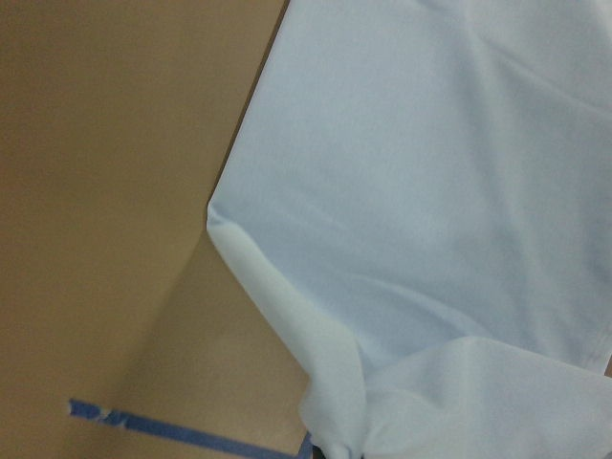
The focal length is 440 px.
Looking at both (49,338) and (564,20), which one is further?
(564,20)

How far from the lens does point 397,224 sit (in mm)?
306

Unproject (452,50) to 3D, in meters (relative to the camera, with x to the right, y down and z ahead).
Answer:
(0.098, -0.122, 0.298)

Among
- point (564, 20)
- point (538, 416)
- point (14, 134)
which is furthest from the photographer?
point (538, 416)

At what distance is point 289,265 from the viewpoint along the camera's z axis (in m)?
0.292

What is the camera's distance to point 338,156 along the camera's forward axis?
0.955ft

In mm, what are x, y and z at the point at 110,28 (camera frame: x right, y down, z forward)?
(-111, -115, 251)

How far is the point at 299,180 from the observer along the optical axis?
0.287m

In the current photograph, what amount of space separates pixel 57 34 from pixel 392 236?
9.26 inches

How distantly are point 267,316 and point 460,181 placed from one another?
0.537ft

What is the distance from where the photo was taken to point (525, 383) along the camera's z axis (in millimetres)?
347

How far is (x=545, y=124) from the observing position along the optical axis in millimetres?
322

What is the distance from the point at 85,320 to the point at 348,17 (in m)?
0.247

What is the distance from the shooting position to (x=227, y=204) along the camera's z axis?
27.8 centimetres

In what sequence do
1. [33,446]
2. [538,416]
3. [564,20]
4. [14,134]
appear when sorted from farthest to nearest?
[538,416]
[564,20]
[33,446]
[14,134]

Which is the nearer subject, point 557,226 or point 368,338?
point 368,338

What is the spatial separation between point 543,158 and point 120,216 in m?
0.294

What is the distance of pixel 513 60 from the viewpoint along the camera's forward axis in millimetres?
309

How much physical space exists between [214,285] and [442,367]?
176mm

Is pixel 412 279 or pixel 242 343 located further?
pixel 412 279

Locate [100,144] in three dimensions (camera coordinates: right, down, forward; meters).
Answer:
(-0.120, -0.051, 0.258)

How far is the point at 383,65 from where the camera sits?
29.0 cm

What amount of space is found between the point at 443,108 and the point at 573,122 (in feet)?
0.344
